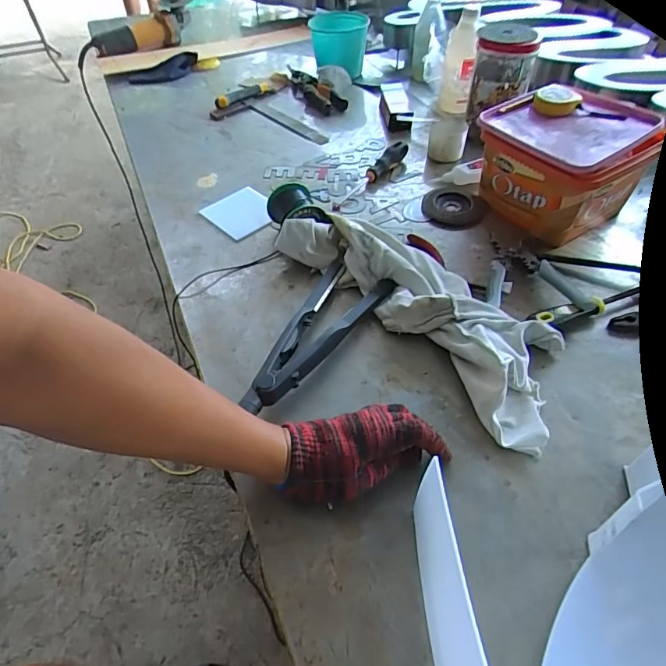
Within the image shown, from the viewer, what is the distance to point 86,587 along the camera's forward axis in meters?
1.08

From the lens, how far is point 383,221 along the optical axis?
0.74m

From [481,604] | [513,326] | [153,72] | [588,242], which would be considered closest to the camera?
[481,604]

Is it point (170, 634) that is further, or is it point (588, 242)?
point (170, 634)

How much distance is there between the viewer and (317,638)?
373 mm

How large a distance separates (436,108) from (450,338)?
2.271 feet

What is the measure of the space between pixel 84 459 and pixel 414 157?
114.0 centimetres

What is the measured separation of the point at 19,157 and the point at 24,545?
192.2cm

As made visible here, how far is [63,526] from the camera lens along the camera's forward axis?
3.849 feet

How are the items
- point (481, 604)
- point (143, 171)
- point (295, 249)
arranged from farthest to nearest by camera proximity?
1. point (143, 171)
2. point (295, 249)
3. point (481, 604)

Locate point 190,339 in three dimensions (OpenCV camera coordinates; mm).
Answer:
(-177, 8, 581)

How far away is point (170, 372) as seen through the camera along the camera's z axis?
1.129ft

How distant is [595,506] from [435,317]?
9.85 inches

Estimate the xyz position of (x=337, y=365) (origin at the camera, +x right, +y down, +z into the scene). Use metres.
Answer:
(0.005, 0.038, 0.554)

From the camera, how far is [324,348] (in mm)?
540

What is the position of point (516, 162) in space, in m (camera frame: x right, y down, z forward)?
(0.265, -0.246, 0.675)

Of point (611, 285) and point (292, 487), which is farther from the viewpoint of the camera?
point (611, 285)

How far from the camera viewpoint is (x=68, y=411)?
284mm

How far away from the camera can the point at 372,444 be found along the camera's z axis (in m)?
0.41

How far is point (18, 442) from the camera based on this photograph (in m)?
1.32

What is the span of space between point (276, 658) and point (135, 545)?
1.400 ft

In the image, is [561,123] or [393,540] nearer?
[393,540]

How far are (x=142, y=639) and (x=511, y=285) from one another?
104.8 cm
